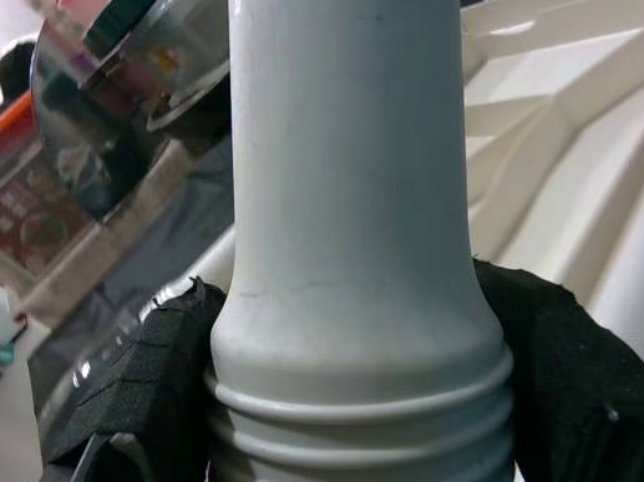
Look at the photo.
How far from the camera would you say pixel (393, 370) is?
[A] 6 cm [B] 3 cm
A
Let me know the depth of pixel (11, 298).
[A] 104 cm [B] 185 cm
A
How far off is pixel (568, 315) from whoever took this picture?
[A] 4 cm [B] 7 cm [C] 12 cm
B
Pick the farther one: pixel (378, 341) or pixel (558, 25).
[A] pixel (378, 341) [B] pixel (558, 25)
B
